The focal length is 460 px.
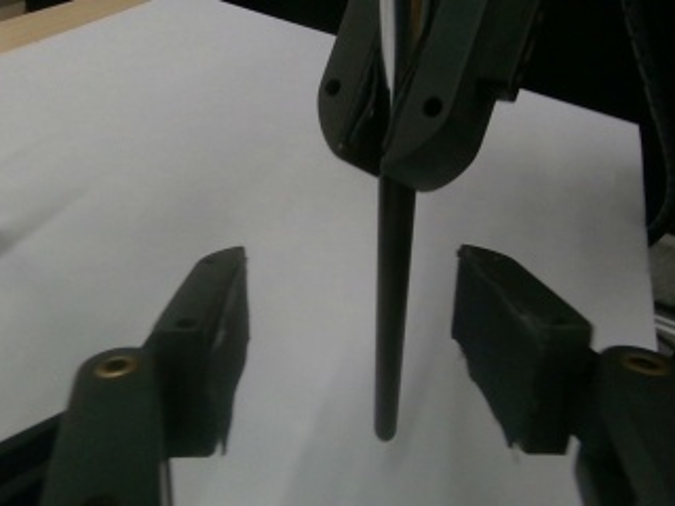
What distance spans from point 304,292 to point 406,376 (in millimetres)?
64

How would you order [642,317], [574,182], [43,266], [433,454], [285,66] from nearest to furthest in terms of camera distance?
[433,454] → [43,266] → [642,317] → [574,182] → [285,66]

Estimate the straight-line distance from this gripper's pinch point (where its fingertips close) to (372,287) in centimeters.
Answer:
13.0

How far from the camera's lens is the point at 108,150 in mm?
287

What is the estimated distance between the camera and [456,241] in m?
0.28

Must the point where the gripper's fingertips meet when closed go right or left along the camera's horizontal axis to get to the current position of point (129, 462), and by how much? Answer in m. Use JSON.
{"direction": "left", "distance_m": 0.025}

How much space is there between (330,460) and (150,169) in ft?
0.67

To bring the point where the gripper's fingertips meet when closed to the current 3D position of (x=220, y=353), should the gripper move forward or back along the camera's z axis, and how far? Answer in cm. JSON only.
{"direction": "back", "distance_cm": 4.0}

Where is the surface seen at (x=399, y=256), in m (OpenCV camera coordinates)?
(0.013, 0.001, 0.098)

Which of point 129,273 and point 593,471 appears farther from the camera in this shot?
point 129,273

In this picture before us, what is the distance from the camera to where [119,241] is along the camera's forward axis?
0.769 ft

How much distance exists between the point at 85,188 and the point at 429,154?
0.25 metres

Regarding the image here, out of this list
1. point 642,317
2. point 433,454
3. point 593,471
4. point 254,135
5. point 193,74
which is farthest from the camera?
point 193,74

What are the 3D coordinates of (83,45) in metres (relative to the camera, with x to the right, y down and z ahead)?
(-0.222, -0.181, 0.383)

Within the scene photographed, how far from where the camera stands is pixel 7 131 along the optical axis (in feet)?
0.93

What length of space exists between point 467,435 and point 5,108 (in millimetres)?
351

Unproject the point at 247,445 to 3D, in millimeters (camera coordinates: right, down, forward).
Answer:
(-35, 74, 174)

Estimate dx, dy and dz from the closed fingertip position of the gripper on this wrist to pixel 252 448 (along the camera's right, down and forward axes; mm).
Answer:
(-35, 67, 60)

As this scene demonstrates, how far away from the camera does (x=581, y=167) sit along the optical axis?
0.36 meters

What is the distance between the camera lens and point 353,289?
0.24 m

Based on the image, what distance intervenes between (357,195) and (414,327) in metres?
0.10

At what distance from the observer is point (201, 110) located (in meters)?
0.34

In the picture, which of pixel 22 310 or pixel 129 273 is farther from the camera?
pixel 129 273

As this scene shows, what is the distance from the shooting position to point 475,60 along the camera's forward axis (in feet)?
0.23

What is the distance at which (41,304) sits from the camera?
200 millimetres

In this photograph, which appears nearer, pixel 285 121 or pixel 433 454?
pixel 433 454

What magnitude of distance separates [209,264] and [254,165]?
21.8 cm
